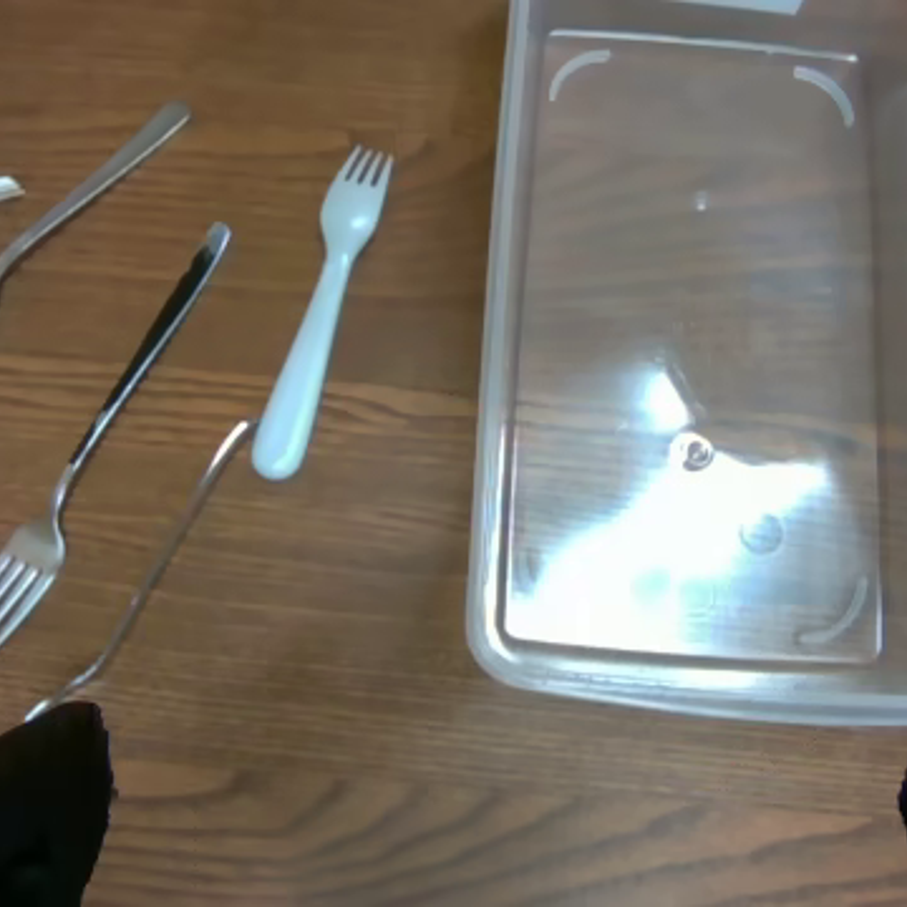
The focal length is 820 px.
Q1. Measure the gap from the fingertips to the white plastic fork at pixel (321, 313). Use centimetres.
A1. Around 29.3 cm to the white plastic fork at pixel (321, 313).

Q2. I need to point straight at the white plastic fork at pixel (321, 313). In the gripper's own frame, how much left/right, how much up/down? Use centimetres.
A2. To line the gripper up with the white plastic fork at pixel (321, 313) in its own frame, it should move 8.4 cm left and 3.0 cm down.

